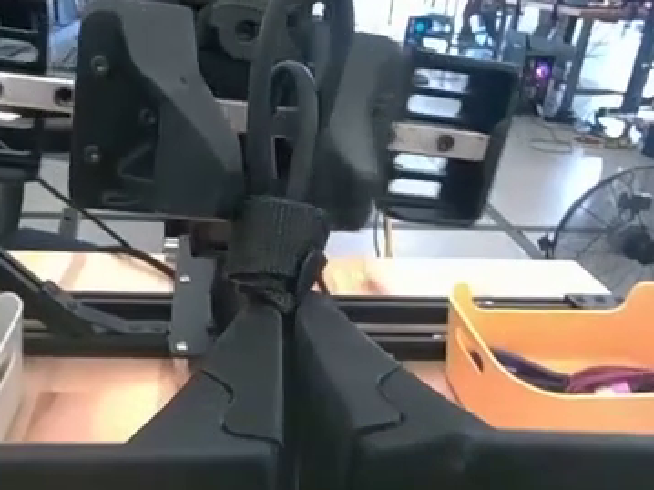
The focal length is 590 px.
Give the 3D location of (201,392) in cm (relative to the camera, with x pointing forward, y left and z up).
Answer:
(6.7, 1.5, -1.7)

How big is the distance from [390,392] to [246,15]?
0.491 feet

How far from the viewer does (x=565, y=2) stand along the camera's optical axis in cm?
428.9

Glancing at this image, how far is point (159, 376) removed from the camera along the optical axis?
466 millimetres

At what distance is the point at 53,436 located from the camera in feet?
1.294

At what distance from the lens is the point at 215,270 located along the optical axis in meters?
0.558

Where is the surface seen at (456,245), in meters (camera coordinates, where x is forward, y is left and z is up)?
(2.709, -0.543, 0.003)

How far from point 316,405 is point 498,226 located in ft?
9.665

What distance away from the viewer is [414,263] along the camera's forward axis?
694mm

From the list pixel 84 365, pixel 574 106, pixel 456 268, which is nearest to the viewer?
pixel 84 365

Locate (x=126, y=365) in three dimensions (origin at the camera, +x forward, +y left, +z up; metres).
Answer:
(0.471, 0.166, -0.100)

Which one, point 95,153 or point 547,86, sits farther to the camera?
point 547,86

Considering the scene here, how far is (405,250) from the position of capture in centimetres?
260.3

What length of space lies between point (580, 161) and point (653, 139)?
0.438 m

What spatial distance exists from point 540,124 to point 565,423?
179.77 inches

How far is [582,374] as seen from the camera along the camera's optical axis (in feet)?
1.636

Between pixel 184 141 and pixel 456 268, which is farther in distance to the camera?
pixel 456 268

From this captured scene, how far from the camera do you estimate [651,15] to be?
3967 mm

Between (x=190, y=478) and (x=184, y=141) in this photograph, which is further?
(x=184, y=141)

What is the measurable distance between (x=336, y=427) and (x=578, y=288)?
66.2 centimetres

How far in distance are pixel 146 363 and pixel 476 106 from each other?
366mm

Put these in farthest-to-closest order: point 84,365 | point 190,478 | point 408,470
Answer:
point 84,365, point 408,470, point 190,478

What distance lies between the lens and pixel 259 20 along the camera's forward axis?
0.186m
